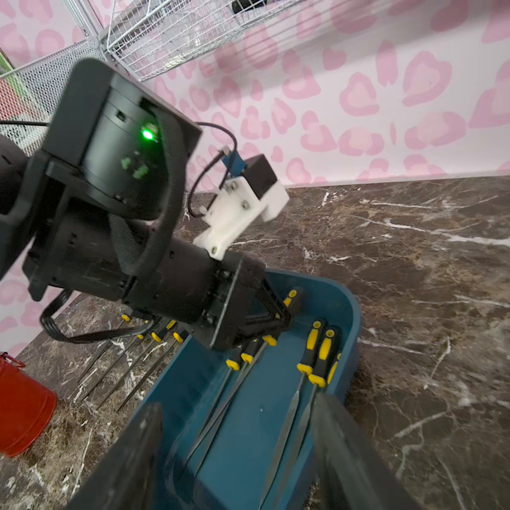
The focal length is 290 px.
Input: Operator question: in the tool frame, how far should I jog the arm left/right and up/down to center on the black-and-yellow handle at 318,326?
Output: right by 9 centimetres, then down by 12 centimetres
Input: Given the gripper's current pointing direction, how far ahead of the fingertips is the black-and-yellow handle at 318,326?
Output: about 19 centimetres
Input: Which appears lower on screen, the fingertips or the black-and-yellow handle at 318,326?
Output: the fingertips
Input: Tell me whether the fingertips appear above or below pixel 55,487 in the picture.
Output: above
